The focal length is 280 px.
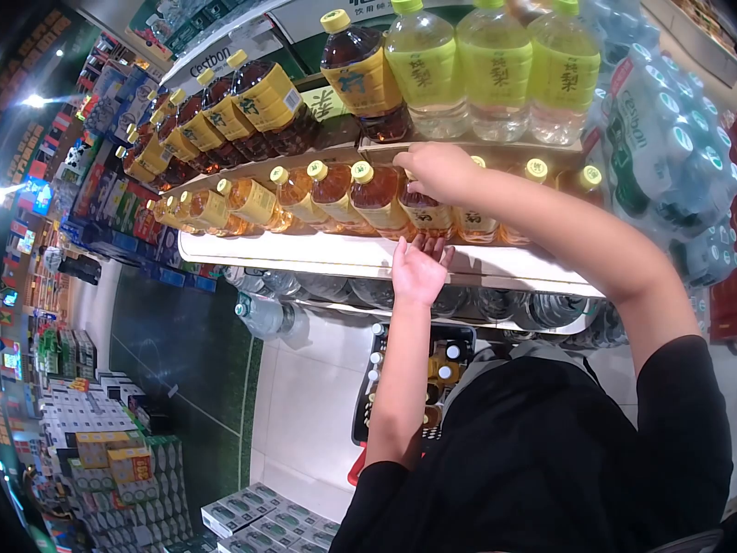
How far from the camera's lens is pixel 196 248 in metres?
0.866

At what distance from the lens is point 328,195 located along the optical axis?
462 millimetres

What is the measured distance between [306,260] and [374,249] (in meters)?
0.175

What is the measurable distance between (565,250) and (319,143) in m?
0.410

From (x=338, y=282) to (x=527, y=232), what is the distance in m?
0.743

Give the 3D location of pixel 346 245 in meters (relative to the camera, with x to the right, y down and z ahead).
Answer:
(-0.049, -0.070, 0.634)

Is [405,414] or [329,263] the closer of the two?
[405,414]

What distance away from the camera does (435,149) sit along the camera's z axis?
1.012ft

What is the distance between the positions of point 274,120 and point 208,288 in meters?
1.965

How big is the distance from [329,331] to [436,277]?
1.324 metres

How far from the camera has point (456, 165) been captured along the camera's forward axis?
0.947 ft

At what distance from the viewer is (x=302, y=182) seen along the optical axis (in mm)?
493

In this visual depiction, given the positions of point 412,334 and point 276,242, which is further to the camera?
point 276,242

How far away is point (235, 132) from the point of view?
0.411 meters

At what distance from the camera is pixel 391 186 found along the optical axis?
0.427 m

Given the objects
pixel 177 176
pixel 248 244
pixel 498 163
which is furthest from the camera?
pixel 248 244

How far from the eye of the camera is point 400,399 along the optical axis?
39.6cm

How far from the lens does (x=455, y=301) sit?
80.6 centimetres

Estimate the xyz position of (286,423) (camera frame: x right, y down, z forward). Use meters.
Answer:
(-0.558, 0.979, 1.658)

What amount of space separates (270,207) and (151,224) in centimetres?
168.1

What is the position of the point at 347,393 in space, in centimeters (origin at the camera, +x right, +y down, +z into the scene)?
(-12.8, 68.6, 156.6)

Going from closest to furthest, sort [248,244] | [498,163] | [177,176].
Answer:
[498,163], [177,176], [248,244]

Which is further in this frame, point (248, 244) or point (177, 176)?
point (248, 244)
